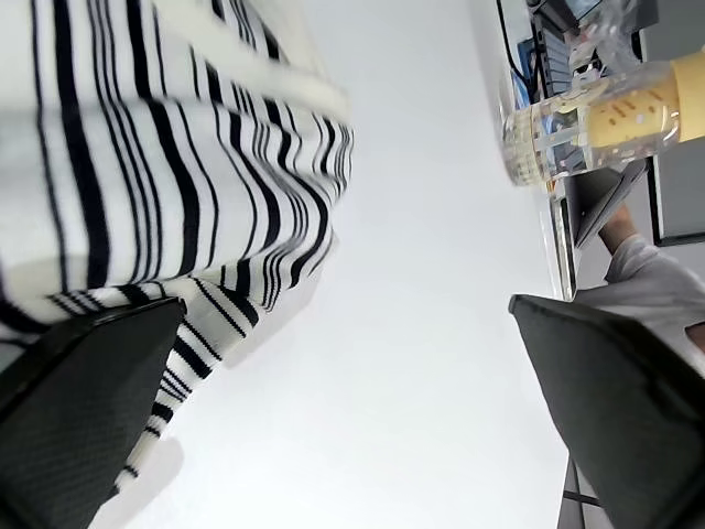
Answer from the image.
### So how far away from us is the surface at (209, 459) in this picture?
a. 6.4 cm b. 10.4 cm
b.

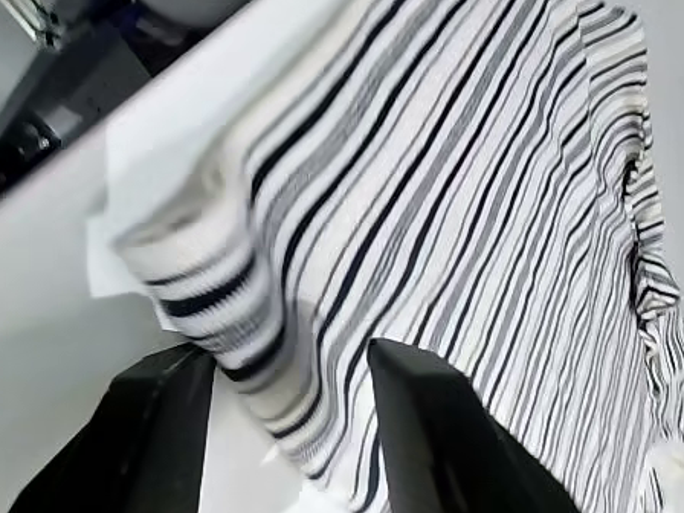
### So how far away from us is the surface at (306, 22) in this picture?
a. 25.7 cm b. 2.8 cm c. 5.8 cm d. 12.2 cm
d.

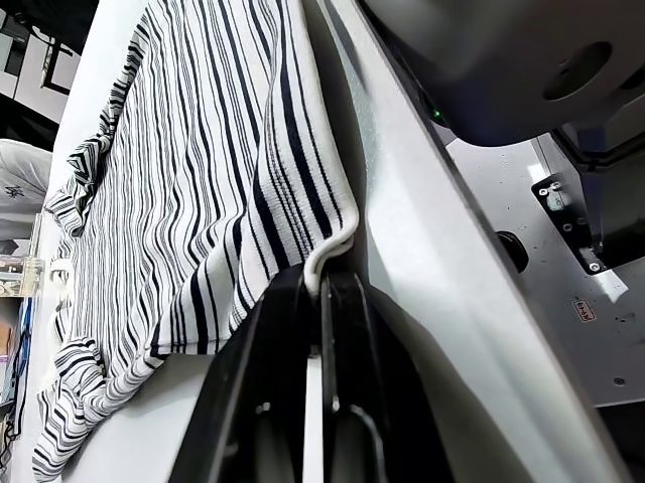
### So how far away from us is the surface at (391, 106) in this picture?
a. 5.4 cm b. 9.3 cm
b.

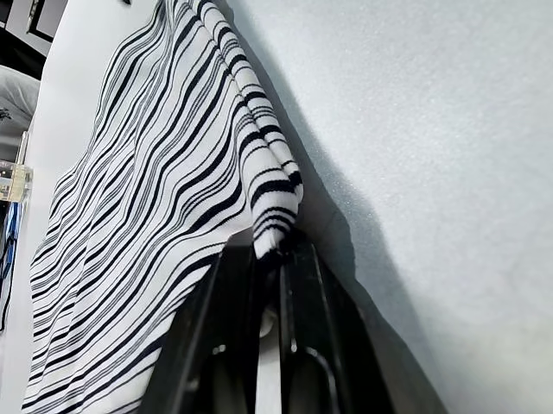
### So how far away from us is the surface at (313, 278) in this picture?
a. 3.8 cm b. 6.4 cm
b.

